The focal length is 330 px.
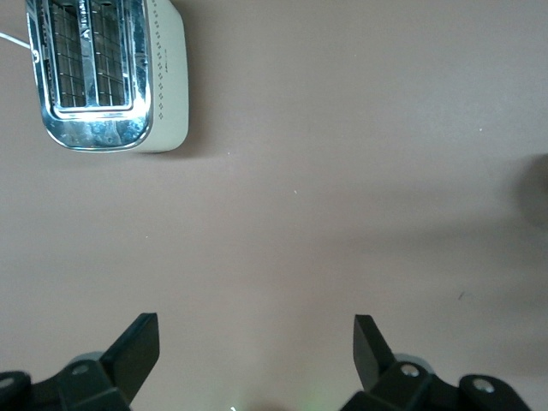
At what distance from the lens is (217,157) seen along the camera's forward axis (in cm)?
60.7

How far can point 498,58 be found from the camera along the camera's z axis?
55.7cm

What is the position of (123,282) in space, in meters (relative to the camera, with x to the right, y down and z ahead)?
(-0.304, 0.145, 0.656)

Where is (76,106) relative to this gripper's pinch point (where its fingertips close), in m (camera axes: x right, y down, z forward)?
(-0.262, -0.202, 0.284)

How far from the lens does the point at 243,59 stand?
0.58 meters

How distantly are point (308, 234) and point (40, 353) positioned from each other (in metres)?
0.62

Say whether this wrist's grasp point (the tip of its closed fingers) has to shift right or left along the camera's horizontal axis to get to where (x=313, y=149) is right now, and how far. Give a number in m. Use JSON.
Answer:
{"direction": "right", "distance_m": 0.077}

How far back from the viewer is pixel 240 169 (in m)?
0.61

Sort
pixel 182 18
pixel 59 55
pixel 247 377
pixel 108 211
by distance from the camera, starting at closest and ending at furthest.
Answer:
pixel 59 55 < pixel 182 18 < pixel 108 211 < pixel 247 377

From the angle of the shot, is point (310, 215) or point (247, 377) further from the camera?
point (247, 377)

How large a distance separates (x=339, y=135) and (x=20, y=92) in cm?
58.7

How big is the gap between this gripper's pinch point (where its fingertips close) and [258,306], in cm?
50.4

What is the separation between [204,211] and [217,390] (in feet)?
1.25

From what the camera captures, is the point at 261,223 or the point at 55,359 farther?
the point at 55,359

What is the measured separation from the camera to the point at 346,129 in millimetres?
588

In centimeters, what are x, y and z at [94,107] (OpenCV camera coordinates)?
(-23.8, -13.3, 43.1)

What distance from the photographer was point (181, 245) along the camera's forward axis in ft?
2.09

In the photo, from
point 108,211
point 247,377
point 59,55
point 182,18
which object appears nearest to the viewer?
point 59,55

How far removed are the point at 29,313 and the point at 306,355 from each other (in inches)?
22.60

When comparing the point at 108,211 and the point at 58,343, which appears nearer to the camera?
the point at 108,211

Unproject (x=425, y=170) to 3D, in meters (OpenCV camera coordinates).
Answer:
(0.267, -0.069, 0.594)

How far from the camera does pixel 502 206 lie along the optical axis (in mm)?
597

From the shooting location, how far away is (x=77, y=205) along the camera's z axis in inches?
24.99

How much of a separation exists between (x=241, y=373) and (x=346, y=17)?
0.70 m

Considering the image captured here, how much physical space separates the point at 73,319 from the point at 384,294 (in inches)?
24.75

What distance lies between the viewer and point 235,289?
0.65 m

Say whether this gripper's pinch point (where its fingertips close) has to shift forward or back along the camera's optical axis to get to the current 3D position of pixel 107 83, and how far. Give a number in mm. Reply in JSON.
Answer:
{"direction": "forward", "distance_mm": 280}
